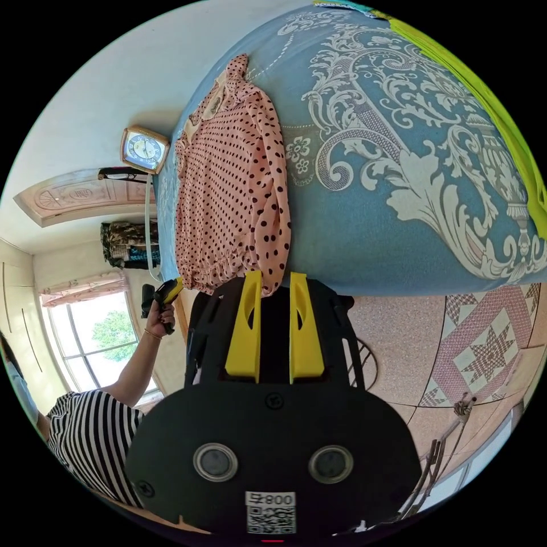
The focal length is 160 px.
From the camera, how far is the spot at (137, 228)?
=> roughly 1.77 metres
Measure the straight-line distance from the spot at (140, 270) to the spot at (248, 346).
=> roughly 3.56 metres
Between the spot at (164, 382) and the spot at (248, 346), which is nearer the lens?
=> the spot at (248, 346)
